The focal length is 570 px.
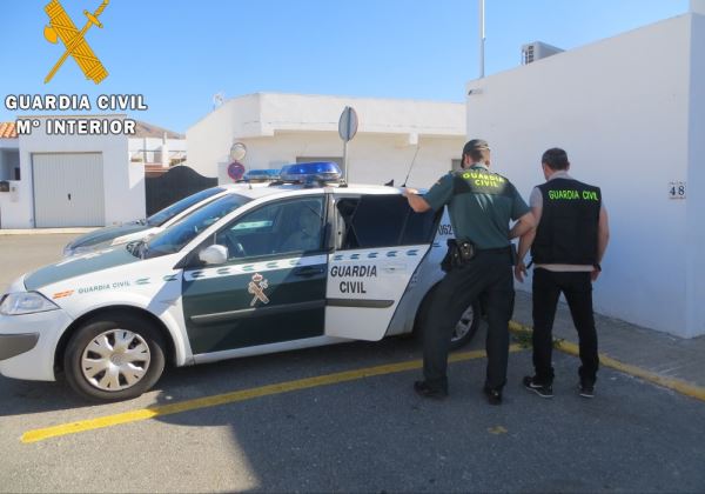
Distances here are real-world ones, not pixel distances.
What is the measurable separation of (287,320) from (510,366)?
196 centimetres

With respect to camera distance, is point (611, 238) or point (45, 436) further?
point (611, 238)

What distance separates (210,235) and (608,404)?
10.4ft

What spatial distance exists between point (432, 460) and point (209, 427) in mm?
1435

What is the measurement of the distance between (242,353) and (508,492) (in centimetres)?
222

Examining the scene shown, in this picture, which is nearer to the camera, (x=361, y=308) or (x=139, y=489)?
(x=139, y=489)

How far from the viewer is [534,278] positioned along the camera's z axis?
4.31 metres

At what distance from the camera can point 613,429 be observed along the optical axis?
145 inches

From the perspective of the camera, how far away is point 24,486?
298 centimetres

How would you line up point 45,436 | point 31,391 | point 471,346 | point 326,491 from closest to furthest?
point 326,491 → point 45,436 → point 31,391 → point 471,346

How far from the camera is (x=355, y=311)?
179 inches

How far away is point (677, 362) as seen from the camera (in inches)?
190

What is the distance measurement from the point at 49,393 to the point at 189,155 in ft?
67.3

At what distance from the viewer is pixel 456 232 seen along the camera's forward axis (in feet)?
13.3

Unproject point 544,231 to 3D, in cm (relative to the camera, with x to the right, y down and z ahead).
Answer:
(141, -12, 416)

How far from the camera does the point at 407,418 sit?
3.80 m

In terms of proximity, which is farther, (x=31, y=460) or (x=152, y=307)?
(x=152, y=307)

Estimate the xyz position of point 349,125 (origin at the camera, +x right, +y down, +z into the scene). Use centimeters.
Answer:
(-4, -167, 780)

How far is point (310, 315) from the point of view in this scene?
4.48 m

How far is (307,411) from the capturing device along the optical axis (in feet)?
12.8

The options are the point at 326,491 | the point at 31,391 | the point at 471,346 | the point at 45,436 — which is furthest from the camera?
the point at 471,346

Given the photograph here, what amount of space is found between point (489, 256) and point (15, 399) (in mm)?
3534

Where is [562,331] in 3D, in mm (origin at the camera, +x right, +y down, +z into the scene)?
(2099, 841, 5680)
